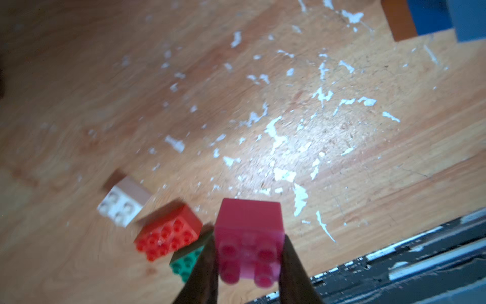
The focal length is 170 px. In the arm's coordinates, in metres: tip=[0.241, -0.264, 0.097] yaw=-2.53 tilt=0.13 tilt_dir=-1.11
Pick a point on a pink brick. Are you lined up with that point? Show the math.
Pink brick: pixel (248, 237)
Going straight down, the gripper lands at: (245, 243)
Gap right in the image ≈ 0.002 m
Gap up in the image ≈ 0.015 m
Image right, in the arm's axes = (cos(yaw), sin(yaw)) = (cos(-2.53), sin(-2.53)) = (-0.819, -0.574)
Image up, in the arm's axes = (-sin(yaw), cos(yaw)) = (0.574, -0.819)
Move = gap right × image right + gap up × image up = 0.002 × (-0.819, -0.574) + 0.015 × (0.574, -0.819) = (0.007, -0.013) m
Target = tip + move = (0.241, -0.264) + (0.007, -0.013) = (0.248, -0.277) m
Distance to move = √(0.007² + (-0.013)²) = 0.015 m
Lined up (within 0.02 m)? 0.015 < 0.02, so yes
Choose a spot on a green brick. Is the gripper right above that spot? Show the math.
Green brick: pixel (186, 262)
Going straight down, the gripper lands at: (245, 243)
Gap right in the image ≈ -0.064 m
Gap up in the image ≈ -0.095 m
Image right, in the arm's axes = (cos(yaw), sin(yaw)) = (cos(-2.53), sin(-2.53)) = (-0.819, -0.574)
Image up, in the arm's axes = (-sin(yaw), cos(yaw)) = (0.574, -0.819)
Move = gap right × image right + gap up × image up = -0.064 × (-0.819, -0.574) + (-0.095) × (0.574, -0.819) = (-0.002, 0.115) m
Target = tip + move = (0.241, -0.264) + (-0.002, 0.115) = (0.239, -0.149) m
Distance to move = √((-0.002)² + 0.115²) = 0.115 m
Lined up (within 0.02 m)? 0.115 ≥ 0.02, so no
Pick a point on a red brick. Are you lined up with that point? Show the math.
Red brick: pixel (168, 233)
Going straight down, the gripper lands at: (245, 243)
Gap right in the image ≈ -0.076 m
Gap up in the image ≈ -0.055 m (measured in the arm's xy plane; from this camera angle, the point appears above the landing spot)
Image right, in the arm's axes = (cos(yaw), sin(yaw)) = (cos(-2.53), sin(-2.53)) = (-0.819, -0.574)
Image up, in the arm's axes = (-sin(yaw), cos(yaw)) = (0.574, -0.819)
Move = gap right × image right + gap up × image up = -0.076 × (-0.819, -0.574) + (-0.055) × (0.574, -0.819) = (0.031, 0.089) m
Target = tip + move = (0.241, -0.264) + (0.031, 0.089) = (0.272, -0.175) m
Distance to move = √(0.031² + 0.089²) = 0.094 m
Lined up (within 0.02 m)? 0.094 ≥ 0.02, so no
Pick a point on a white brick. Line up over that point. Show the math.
White brick: pixel (120, 205)
Going straight down, the gripper lands at: (245, 243)
Gap right in the image ≈ -0.118 m
Gap up in the image ≈ -0.022 m (measured in the arm's xy plane; from this camera angle, the point appears above the landing spot)
Image right, in the arm's axes = (cos(yaw), sin(yaw)) = (cos(-2.53), sin(-2.53)) = (-0.819, -0.574)
Image up, in the arm's axes = (-sin(yaw), cos(yaw)) = (0.574, -0.819)
Move = gap right × image right + gap up × image up = -0.118 × (-0.819, -0.574) + (-0.022) × (0.574, -0.819) = (0.084, 0.086) m
Target = tip + move = (0.241, -0.264) + (0.084, 0.086) = (0.325, -0.178) m
Distance to move = √(0.084² + 0.086²) = 0.120 m
Already lined up (within 0.02 m)? 0.120 ≥ 0.02, so no
